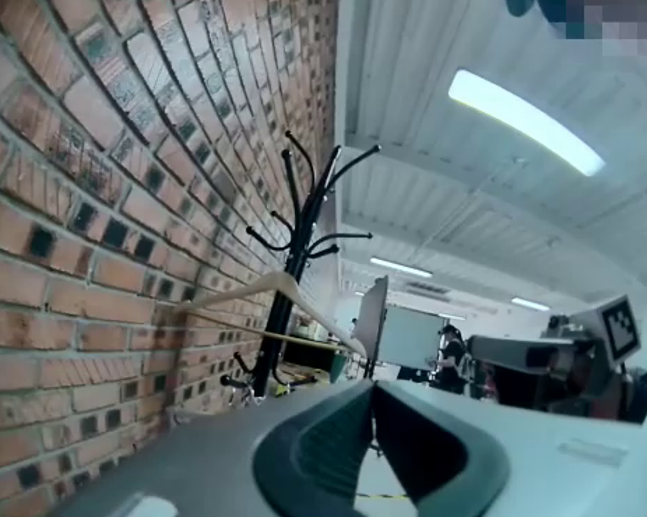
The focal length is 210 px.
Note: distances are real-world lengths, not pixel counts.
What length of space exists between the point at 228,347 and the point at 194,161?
662mm

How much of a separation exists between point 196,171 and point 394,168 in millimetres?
2134

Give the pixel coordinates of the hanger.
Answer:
(287,282)

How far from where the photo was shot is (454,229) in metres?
2.760

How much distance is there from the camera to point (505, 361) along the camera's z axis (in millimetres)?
126

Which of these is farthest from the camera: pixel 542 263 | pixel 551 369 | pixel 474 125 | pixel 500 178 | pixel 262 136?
pixel 542 263

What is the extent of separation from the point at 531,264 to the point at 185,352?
4543 millimetres

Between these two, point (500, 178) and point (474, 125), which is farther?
point (500, 178)

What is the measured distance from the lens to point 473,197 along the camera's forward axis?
197.0 cm

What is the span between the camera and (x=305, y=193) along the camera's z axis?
1.277 metres

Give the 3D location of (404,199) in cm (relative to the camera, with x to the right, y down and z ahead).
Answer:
(102.8, -79.8, 259.4)

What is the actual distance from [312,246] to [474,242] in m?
3.329

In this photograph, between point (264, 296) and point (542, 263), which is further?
point (542, 263)

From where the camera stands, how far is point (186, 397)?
552 mm

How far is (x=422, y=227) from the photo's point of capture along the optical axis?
303.5 cm

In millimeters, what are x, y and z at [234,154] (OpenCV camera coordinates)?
(-258, -292, 576)

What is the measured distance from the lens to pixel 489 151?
1.446m

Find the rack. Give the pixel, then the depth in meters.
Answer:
(296, 257), 0.542 meters

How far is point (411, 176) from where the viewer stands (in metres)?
2.178
